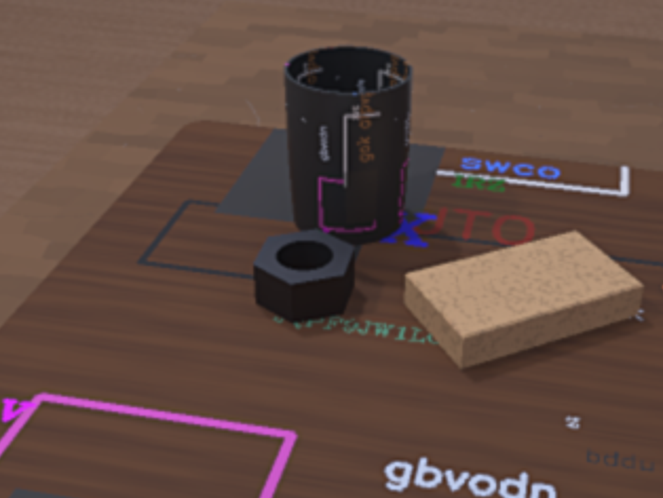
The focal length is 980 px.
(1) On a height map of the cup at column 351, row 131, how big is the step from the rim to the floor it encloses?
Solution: 59 millimetres
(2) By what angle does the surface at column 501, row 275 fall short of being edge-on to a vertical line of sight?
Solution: 90°
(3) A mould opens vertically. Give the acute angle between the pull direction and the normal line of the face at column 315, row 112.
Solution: 90°
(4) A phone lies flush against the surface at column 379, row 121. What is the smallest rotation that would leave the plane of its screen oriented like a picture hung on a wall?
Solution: 0°
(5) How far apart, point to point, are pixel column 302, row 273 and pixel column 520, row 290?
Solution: 75 millimetres
